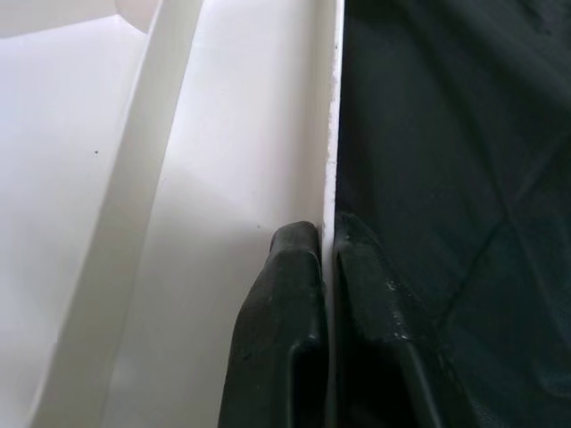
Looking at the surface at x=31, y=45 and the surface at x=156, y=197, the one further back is the surface at x=31, y=45.
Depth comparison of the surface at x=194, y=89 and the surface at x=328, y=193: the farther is the surface at x=194, y=89.
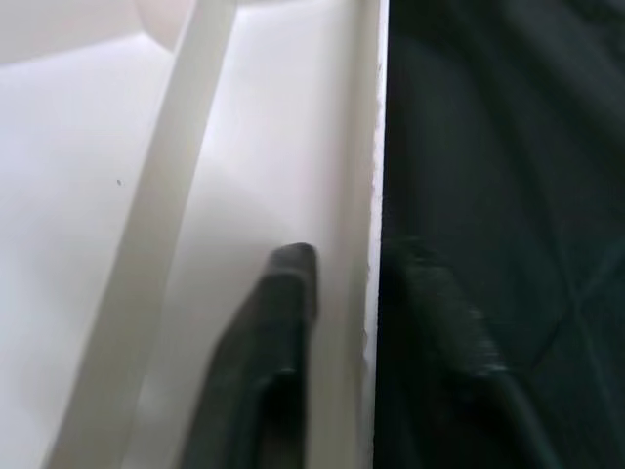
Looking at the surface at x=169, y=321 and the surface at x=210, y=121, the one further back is the surface at x=210, y=121.
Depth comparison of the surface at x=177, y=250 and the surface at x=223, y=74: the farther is the surface at x=223, y=74.
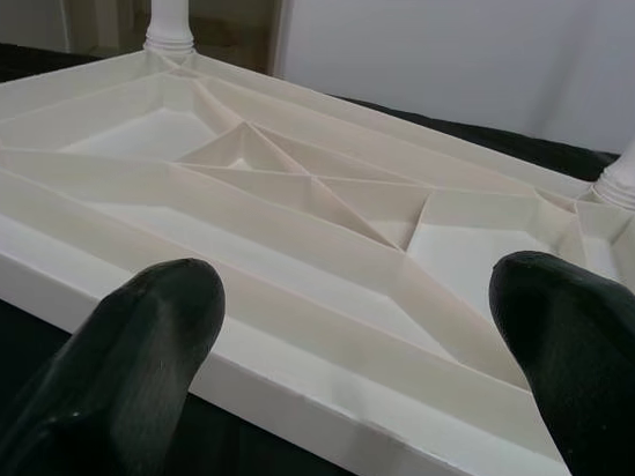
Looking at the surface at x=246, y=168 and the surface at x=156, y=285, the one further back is the surface at x=246, y=168.
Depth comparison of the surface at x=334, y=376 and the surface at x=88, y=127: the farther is the surface at x=88, y=127.
